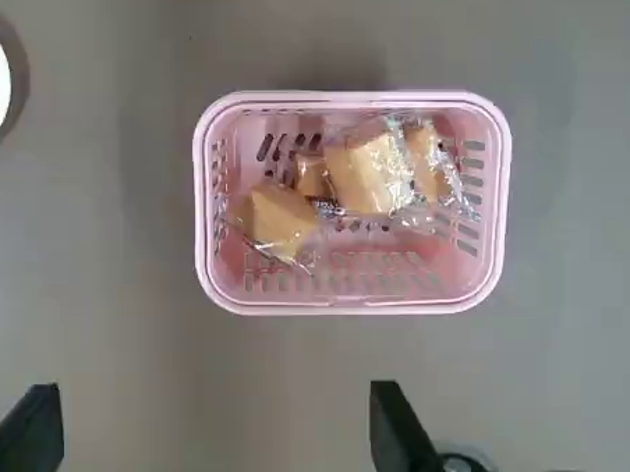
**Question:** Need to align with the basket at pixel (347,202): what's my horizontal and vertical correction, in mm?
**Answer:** The planar move that aligns the end effector with the basket at pixel (347,202) is 107 millimeters to the right and 3 millimeters up.

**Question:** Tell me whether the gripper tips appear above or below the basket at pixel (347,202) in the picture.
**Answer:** In the picture, the gripper tips are below the basket at pixel (347,202).

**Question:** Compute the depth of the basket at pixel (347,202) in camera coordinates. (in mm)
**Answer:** As far as I can tell, the basket at pixel (347,202) is 551 millimeters from the camera.

